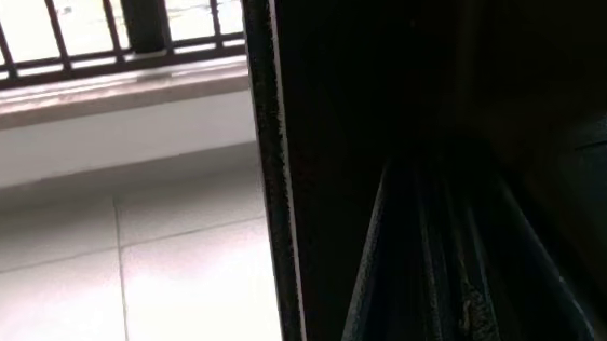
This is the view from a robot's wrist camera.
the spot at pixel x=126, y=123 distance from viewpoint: 1.8 m.
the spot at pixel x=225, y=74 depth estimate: 1.8 m.
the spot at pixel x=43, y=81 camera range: 1.9 m.
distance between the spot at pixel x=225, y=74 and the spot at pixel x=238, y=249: 0.5 m.
